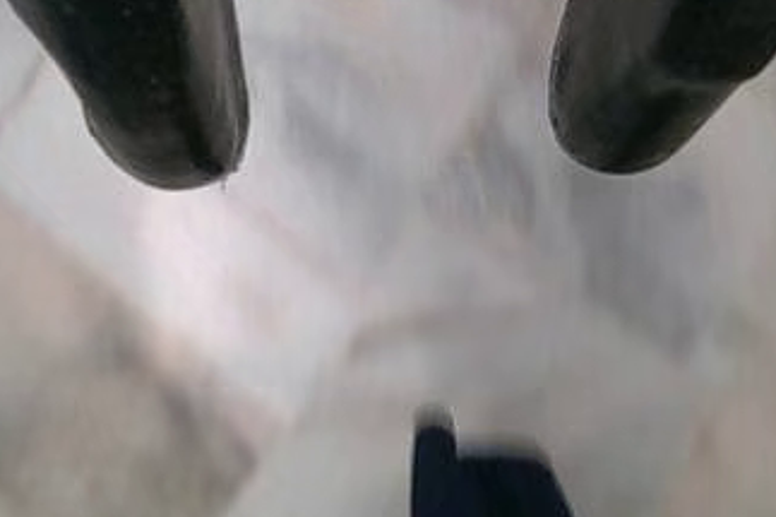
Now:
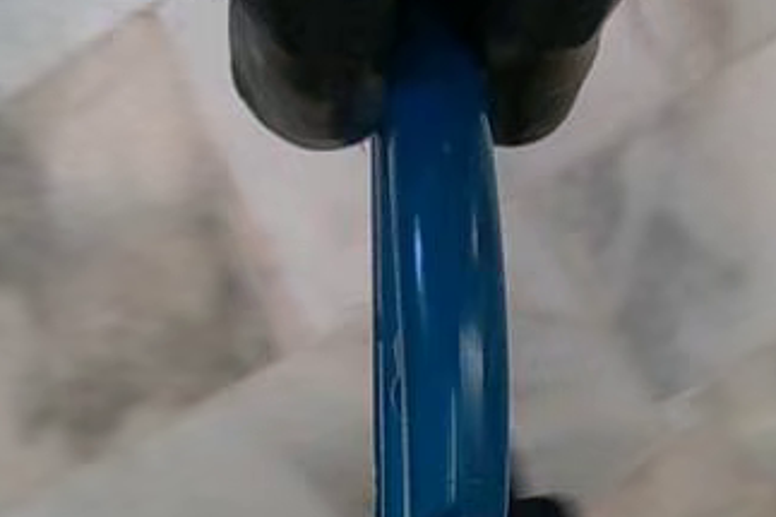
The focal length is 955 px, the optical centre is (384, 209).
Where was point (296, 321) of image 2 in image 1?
[258, 415]
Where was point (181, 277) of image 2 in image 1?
[126, 415]
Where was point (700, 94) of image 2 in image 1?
[547, 24]
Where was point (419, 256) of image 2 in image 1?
moved
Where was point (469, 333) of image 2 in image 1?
moved
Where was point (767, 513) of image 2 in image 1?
out of view
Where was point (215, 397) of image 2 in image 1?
out of view
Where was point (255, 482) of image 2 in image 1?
out of view
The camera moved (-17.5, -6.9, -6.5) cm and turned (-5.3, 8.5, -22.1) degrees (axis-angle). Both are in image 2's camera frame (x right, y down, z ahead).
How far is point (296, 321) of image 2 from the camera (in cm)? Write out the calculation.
Same point in image 1: (258, 415)
Lens distortion: small
Without the rotation = (258, 415) rotated by (5.3, -8.5, 22.1) degrees = (62, 241)
Parallax in x = 62 - 296 = -234 px
Pixels from centre = 62 - 384 = -322 px
Depth = (focal length * move right - pixels from centre * move ahead) / parallax = (955 * (-17.5) - (-322) * (-6.5)) / (-234) = (-16712.5 - 2093) / (-234) = -18805.5 / (-234) = 80.4 cm
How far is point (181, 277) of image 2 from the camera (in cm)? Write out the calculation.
Same point in image 1: (126, 415)
Lens distortion: small
Without the rotation = (126, 415) rotated by (5.3, -8.5, 22.1) degrees = (-72, 191)
Parallax in x = -72 - 181 = -253 px
Pixels from centre = -72 - 384 = -456 px
Depth = (focal length * move right - pixels from centre * move ahead) / parallax = (955 * (-17.5) - (-456) * (-6.5)) / (-253) = (-16712.5 - 2964) / (-253) = -19676.5 / (-253) = 77.8 cm
